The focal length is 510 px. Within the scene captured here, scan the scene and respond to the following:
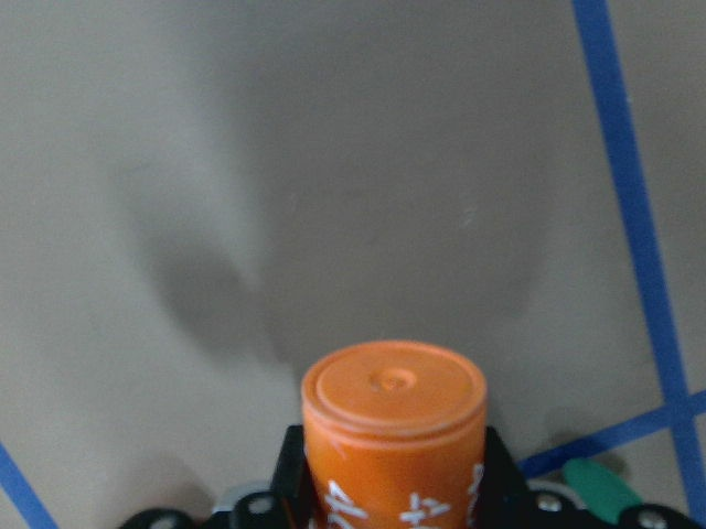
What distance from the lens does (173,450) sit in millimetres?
189

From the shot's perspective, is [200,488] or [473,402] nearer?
[473,402]

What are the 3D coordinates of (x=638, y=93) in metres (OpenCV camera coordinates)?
(0.090, -0.055, 0.163)

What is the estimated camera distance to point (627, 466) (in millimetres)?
200

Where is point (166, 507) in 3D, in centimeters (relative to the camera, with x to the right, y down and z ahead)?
(-7.4, 9.4, 19.5)

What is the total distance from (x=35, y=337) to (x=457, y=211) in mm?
150

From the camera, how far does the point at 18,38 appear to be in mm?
150

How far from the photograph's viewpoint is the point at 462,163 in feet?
0.55

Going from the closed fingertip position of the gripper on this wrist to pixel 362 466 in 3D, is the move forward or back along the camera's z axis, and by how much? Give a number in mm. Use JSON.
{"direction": "back", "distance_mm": 37}

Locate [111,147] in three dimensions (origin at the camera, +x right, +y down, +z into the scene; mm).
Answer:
(-77, -37, 159)

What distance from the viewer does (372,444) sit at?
122mm

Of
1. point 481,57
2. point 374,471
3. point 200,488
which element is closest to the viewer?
point 374,471

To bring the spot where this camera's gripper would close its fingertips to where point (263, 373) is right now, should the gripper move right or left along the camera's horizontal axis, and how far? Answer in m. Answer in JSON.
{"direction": "left", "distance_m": 0.046}

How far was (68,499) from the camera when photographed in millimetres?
192

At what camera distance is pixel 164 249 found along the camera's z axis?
0.17 meters

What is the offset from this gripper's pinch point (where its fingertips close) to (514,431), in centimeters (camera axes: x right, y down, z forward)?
(4.8, 0.5, 3.3)

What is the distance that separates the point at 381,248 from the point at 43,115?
0.11 metres

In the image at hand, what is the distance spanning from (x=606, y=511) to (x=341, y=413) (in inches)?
4.05

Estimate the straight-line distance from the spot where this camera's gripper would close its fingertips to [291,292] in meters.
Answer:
0.06

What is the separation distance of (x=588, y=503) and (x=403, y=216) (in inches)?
4.50

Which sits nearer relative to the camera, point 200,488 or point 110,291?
point 110,291

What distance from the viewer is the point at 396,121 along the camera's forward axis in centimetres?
16.2

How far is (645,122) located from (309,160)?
4.33 inches

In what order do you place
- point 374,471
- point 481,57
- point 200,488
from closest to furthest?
1. point 374,471
2. point 481,57
3. point 200,488

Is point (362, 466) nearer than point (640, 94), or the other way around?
point (362, 466)

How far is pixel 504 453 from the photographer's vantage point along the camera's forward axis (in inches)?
5.34
